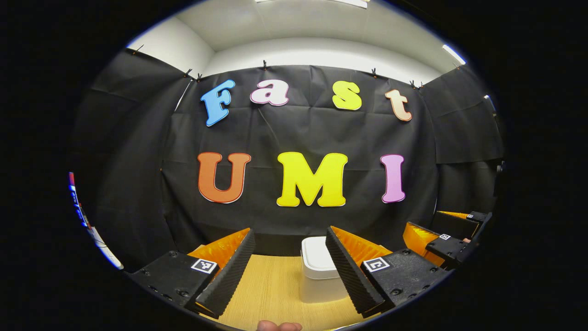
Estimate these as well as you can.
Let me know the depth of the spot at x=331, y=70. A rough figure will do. 72 centimetres.
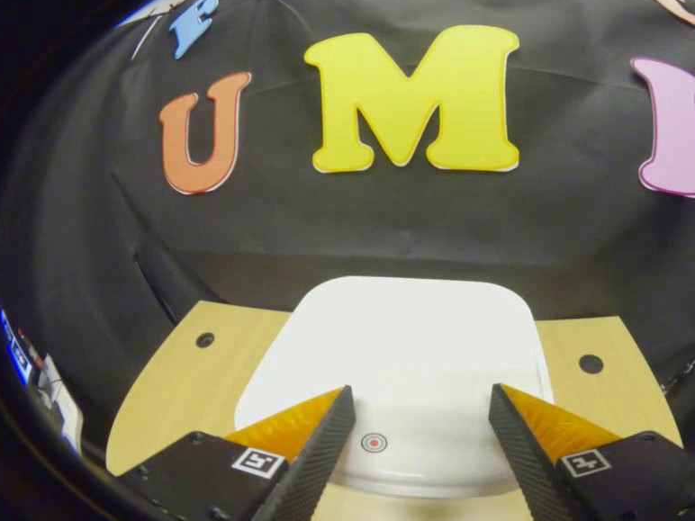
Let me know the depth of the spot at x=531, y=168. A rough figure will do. 35 centimetres.
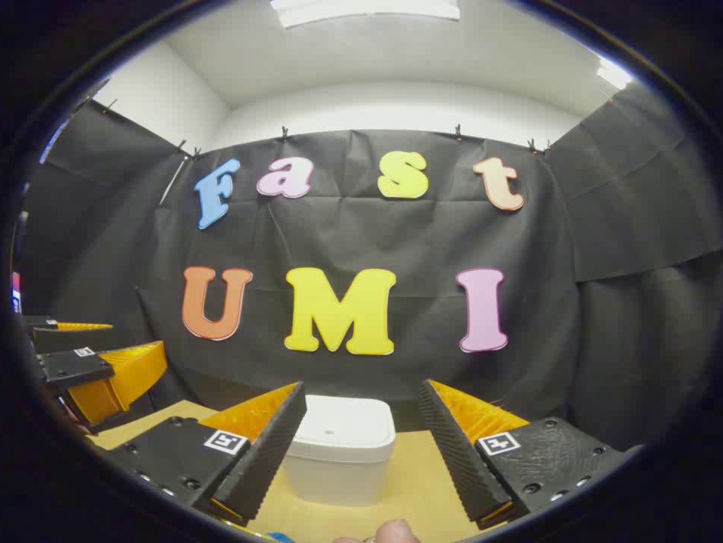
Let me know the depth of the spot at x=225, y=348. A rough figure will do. 69 centimetres.
